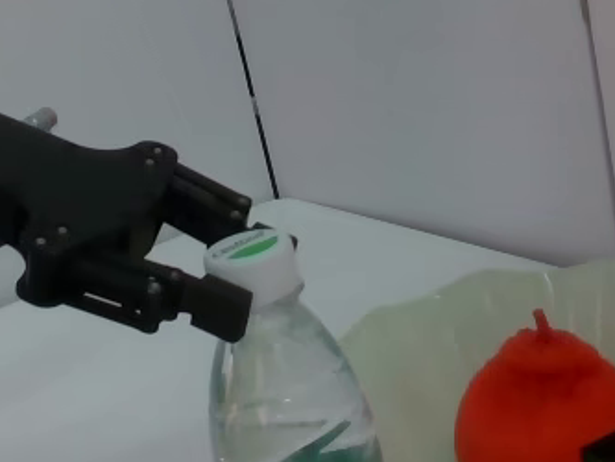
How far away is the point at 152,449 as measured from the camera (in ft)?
2.113

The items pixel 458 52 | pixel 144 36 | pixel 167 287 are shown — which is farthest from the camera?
pixel 144 36

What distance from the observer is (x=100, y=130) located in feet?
3.138

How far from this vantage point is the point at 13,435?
0.699 metres

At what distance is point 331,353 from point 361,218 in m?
0.535

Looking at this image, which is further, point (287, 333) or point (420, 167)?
point (420, 167)

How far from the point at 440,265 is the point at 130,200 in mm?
438

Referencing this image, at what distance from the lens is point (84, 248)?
15.18 inches

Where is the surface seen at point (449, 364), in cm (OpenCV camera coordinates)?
(7.5, 7.1, 60.8)

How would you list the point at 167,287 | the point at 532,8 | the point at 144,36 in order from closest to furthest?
the point at 167,287 < the point at 532,8 < the point at 144,36

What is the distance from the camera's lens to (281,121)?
39.46 inches

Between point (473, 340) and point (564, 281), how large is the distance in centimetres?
5.9

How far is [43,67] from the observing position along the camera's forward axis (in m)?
0.920

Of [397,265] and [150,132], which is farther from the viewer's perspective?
[150,132]

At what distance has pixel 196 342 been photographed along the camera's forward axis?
0.773m

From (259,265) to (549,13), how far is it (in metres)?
0.377

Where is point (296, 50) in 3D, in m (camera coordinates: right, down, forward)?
(-0.009, -0.153, 0.943)

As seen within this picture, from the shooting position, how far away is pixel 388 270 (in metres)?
0.824

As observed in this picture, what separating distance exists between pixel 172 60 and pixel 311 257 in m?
0.231

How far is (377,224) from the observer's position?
0.920m

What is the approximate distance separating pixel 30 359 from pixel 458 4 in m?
0.394

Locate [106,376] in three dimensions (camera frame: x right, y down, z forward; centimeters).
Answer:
(-13.5, 9.8, 75.2)

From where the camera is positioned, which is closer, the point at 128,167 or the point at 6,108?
the point at 128,167
